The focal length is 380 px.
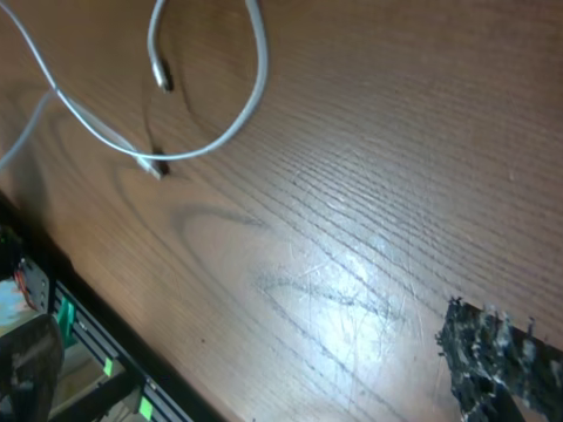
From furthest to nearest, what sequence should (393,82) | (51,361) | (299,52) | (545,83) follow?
(299,52)
(393,82)
(545,83)
(51,361)

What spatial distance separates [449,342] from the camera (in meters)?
0.098

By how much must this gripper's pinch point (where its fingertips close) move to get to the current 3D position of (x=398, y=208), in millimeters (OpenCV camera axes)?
(77, -36, 133)

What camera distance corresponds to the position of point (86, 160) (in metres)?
0.379

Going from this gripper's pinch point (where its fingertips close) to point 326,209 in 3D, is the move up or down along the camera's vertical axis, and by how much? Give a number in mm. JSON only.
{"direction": "up", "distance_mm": 36}

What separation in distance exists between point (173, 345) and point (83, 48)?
0.986 feet

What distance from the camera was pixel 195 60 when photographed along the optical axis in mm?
278

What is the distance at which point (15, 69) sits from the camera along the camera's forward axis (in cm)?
41.4

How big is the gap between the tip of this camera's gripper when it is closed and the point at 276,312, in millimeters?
202

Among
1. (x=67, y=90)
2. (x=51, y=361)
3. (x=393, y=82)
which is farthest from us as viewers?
(x=67, y=90)

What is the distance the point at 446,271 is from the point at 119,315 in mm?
344

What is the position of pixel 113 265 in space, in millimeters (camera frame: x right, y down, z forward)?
(-182, 59, 395)

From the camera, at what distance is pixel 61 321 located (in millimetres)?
425

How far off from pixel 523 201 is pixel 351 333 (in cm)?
13.0

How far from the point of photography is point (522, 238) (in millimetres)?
200

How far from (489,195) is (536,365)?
14.8 cm

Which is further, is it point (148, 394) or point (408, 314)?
point (148, 394)

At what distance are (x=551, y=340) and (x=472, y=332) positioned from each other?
15.3 centimetres

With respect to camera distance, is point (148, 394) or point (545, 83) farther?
point (148, 394)

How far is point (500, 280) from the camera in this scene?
0.210 meters

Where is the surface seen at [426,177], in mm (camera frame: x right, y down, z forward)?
(78, -18, 216)

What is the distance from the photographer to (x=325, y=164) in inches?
9.62

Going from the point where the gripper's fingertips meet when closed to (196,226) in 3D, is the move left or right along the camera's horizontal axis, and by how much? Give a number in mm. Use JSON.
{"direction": "left", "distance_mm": 62}

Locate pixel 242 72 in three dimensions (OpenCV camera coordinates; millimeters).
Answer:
(-27, -96, 260)

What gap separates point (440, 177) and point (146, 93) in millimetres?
237

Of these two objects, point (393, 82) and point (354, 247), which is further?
point (354, 247)

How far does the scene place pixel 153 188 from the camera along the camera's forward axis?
0.333m
